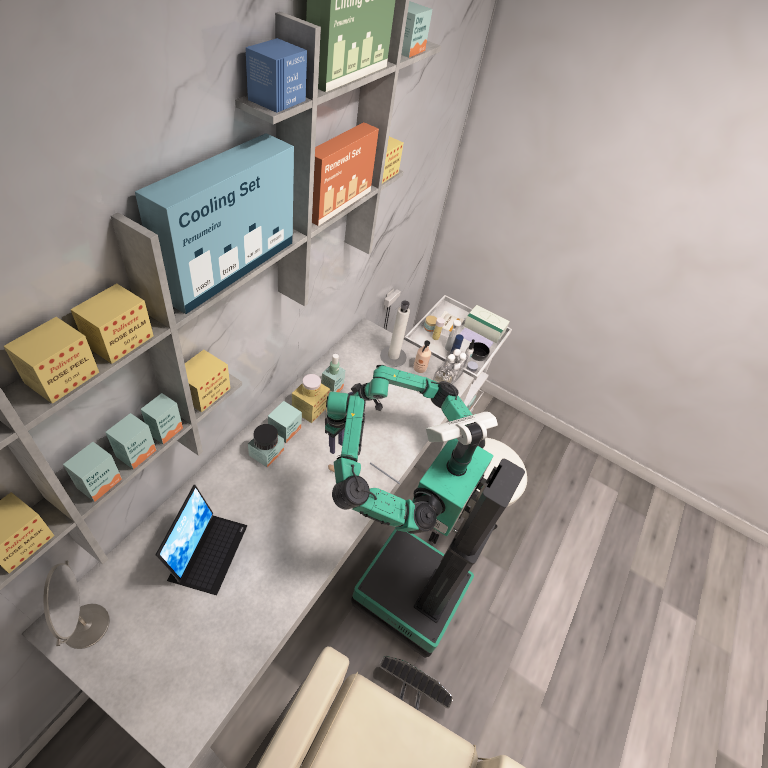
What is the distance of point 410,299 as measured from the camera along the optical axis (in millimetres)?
3263

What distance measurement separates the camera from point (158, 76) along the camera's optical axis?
1.069 metres

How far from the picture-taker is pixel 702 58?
6.450 feet

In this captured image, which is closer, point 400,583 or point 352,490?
point 352,490

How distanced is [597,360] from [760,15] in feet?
5.377

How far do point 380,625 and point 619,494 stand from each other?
1.694m

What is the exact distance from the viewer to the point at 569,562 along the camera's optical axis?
2.871 meters

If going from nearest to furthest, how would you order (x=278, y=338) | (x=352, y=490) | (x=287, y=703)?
(x=352, y=490), (x=278, y=338), (x=287, y=703)

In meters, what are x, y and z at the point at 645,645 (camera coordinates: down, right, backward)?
(1.312, 1.312, -2.637)

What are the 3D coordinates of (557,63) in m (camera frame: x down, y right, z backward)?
(-1.358, 0.735, -2.228)

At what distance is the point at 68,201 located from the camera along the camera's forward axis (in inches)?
40.82

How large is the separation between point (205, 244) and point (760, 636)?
3277 mm

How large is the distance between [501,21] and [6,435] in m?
2.396

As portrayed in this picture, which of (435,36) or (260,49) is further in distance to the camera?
(435,36)

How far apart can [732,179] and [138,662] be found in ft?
9.141

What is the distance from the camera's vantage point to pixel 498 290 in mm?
3069

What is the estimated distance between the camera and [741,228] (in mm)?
2225

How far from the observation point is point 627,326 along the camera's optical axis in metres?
2.769

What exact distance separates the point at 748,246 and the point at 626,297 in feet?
1.826

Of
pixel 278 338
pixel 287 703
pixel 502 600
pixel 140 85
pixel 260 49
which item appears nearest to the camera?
pixel 140 85

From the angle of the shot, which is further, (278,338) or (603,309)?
(603,309)

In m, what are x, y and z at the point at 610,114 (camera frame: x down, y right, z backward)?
(-1.146, 0.963, -2.234)

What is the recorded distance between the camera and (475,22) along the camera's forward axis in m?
2.152
